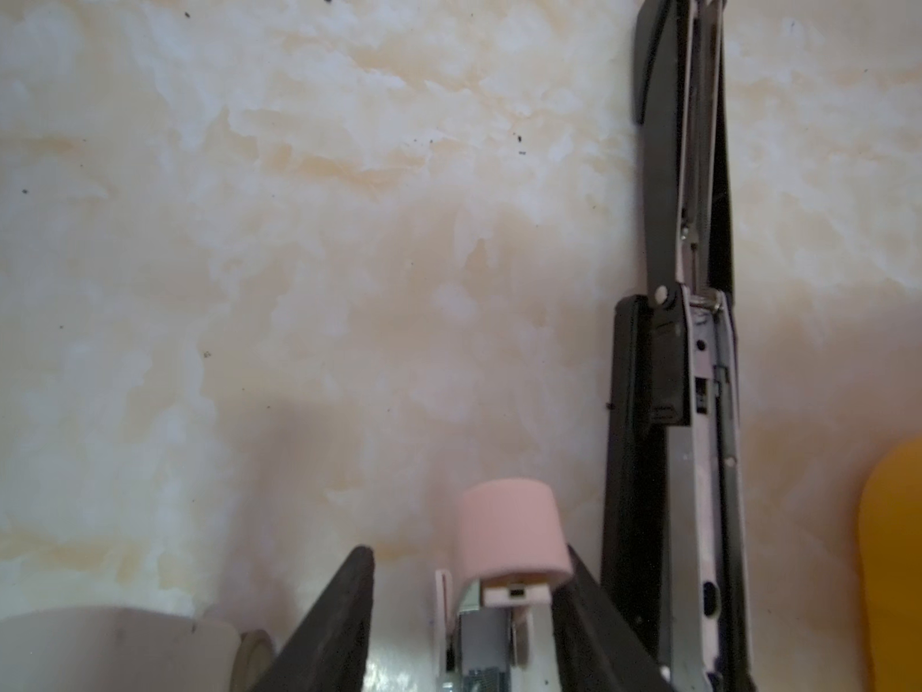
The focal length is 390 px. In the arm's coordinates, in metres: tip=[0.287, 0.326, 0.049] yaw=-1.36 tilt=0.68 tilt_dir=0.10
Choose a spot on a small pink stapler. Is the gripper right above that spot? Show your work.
Small pink stapler: pixel (508, 534)
Where the gripper would land: (455, 568)
Gap right in the image: about 0.007 m
Gap up in the image: about 0.013 m
Image right, in the arm's axes = (cos(yaw), sin(yaw)) = (cos(-1.36), sin(-1.36)) = (0.209, -0.978)
Image up, in the arm's axes = (-sin(yaw), cos(yaw)) = (0.978, 0.209)
Move = gap right * image right + gap up * image up = 0.007 * (0.209, -0.978) + 0.013 * (0.978, 0.209) = (0.014, -0.004) m
Target = tip + move = (0.287, 0.326) + (0.014, -0.004) = (0.301, 0.322) m
Distance to move = sqrt(0.014^2 + (-0.004)^2) = 0.015 m
Lined up (within 0.02 m)? 0.015 < 0.02, so yes
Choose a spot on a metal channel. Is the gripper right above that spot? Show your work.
Metal channel: pixel (479, 647)
Where the gripper would land: (455, 568)
Gap right in the image: about 0.009 m
Gap up in the image: about -0.025 m
Image right, in the arm's axes = (cos(yaw), sin(yaw)) = (cos(-1.36), sin(-1.36)) = (0.209, -0.978)
Image up, in the arm's axes = (-sin(yaw), cos(yaw)) = (0.978, 0.209)
Move = gap right * image right + gap up * image up = 0.009 * (0.209, -0.978) + (-0.025) * (0.978, 0.209) = (-0.023, -0.014) m
Target = tip + move = (0.287, 0.326) + (-0.023, -0.014) = (0.264, 0.312) m
Distance to move = sqrt((-0.023)^2 + (-0.014)^2) = 0.027 m
Lined up (within 0.02 m)? 0.027 >= 0.02, so no
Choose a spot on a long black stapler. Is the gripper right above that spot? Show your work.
Long black stapler: pixel (683, 371)
Where the gripper would land: (455, 568)
Gap right in the image: about 0.075 m
Gap up in the image: about 0.047 m
Image right, in the arm's axes = (cos(yaw), sin(yaw)) = (cos(-1.36), sin(-1.36)) = (0.209, -0.978)
Image up, in the arm's axes = (-sin(yaw), cos(yaw)) = (0.978, 0.209)
Move = gap right * image right + gap up * image up = 0.075 * (0.209, -0.978) + 0.047 * (0.978, 0.209) = (0.062, -0.064) m
Target = tip + move = (0.287, 0.326) + (0.062, -0.064) = (0.349, 0.262) m
Distance to move = sqrt(0.062^2 + (-0.064)^2) = 0.089 m
Lined up (within 0.02 m)? 0.089 >= 0.02, so no
